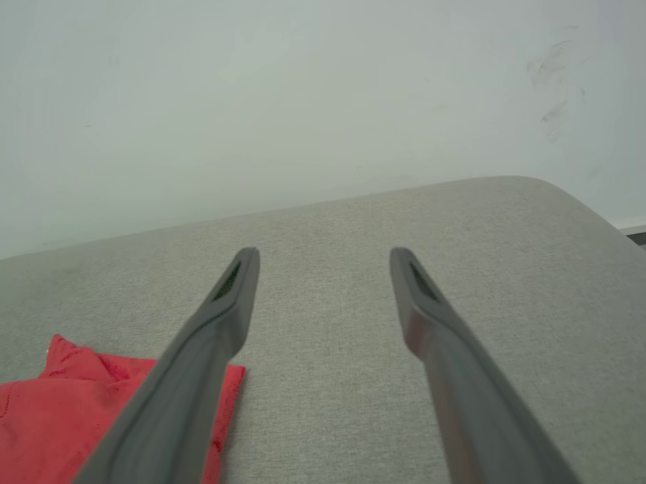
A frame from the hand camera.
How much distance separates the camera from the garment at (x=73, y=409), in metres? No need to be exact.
0.24 metres
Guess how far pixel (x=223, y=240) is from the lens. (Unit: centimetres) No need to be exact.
46 centimetres
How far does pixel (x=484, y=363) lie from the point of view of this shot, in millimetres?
68 millimetres
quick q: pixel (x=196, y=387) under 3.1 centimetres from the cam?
no
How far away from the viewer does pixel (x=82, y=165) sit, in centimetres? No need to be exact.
64 centimetres
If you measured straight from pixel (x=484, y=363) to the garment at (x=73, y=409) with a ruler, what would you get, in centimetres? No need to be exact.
30 centimetres
